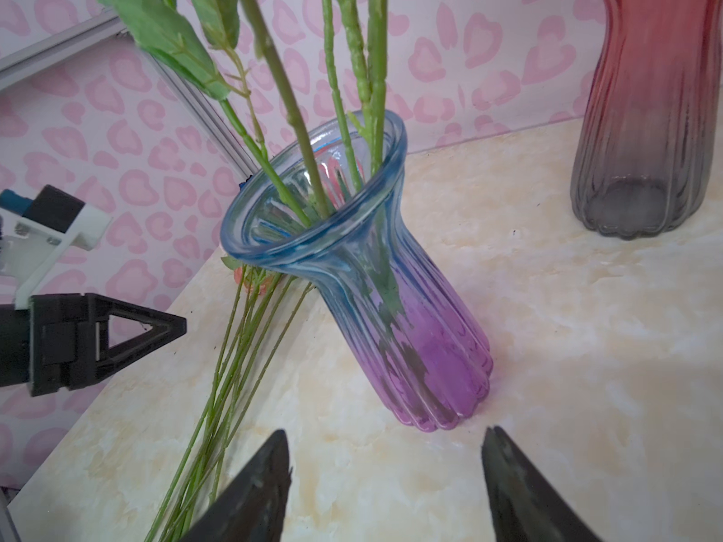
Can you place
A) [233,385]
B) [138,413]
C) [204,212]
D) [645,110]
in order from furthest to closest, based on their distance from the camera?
[204,212] → [138,413] → [233,385] → [645,110]

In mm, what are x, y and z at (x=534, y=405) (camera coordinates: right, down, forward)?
(139, 102, 233)

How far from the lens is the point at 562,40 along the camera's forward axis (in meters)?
0.40

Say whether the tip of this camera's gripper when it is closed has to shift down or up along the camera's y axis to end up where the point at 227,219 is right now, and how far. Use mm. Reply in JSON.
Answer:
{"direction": "up", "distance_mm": 75}

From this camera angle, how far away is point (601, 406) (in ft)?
0.69

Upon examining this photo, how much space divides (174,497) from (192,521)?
4.7 centimetres

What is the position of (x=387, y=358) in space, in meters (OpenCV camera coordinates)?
(0.017, 0.052, 0.189)

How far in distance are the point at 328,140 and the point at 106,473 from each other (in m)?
0.52

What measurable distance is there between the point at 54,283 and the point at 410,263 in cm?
72.0

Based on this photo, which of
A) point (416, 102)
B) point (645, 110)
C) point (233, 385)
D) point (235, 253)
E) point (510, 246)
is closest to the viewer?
point (235, 253)

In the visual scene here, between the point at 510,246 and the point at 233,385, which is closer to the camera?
the point at 510,246

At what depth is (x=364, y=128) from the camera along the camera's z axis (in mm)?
146

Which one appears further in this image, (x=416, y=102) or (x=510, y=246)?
(x=416, y=102)

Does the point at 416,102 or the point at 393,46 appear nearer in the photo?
the point at 393,46

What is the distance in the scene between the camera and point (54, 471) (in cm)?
49.0

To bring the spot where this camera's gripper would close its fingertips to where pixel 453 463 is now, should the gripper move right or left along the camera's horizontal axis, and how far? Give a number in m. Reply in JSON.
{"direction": "right", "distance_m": 0.067}

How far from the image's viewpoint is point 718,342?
7.81 inches

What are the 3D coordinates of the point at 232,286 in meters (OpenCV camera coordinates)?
(-0.236, 0.027, 0.585)

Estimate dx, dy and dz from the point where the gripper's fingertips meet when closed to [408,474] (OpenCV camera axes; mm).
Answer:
(33, 107, 154)

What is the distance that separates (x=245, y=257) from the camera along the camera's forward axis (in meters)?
0.13

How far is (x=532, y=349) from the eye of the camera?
25.8cm

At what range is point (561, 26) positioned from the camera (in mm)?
385

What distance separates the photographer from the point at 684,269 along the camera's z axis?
9.29 inches

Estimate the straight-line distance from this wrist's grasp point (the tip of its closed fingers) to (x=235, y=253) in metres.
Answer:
0.09

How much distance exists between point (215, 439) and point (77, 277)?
481mm

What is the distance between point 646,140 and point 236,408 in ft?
1.59

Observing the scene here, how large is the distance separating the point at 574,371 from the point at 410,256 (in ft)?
0.58
